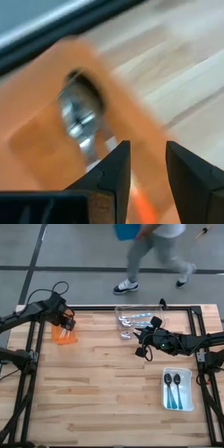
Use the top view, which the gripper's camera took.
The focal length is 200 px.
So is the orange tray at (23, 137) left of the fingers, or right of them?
left

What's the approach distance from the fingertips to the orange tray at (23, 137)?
It's 88 millimeters.

